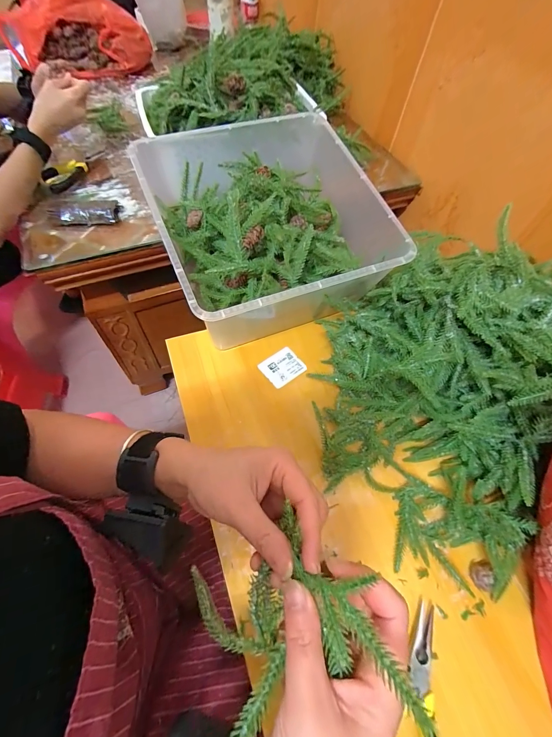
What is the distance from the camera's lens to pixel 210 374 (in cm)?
45.1

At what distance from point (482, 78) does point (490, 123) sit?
0.070 metres

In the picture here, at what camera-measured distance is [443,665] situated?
31.4cm

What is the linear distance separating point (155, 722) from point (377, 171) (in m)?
0.951

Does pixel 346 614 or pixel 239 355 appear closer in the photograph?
pixel 346 614

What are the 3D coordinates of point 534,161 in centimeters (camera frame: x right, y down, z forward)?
(40.3, -32.2, 51.5)

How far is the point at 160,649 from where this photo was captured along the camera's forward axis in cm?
34.2

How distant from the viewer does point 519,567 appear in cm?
34.8

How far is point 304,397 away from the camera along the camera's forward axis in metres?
0.445

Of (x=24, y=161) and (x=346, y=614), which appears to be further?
(x=24, y=161)

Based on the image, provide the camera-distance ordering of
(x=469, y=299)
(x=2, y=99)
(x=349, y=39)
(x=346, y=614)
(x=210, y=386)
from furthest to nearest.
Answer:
1. (x=349, y=39)
2. (x=2, y=99)
3. (x=210, y=386)
4. (x=469, y=299)
5. (x=346, y=614)

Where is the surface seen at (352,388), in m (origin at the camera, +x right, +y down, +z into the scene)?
(0.098, 0.028, 0.416)

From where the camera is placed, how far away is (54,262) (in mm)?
511

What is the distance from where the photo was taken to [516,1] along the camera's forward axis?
1.538ft

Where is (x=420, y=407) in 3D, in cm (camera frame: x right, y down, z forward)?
(17.5, 4.9, 39.2)

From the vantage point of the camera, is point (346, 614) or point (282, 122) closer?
point (346, 614)

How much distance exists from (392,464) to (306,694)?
28.2 cm

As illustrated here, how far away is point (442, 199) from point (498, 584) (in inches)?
27.04

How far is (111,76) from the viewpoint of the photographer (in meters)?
0.930

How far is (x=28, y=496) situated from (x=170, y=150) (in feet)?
1.774

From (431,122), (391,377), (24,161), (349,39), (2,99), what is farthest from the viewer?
(349,39)

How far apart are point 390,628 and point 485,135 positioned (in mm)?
749

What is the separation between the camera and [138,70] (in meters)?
0.938
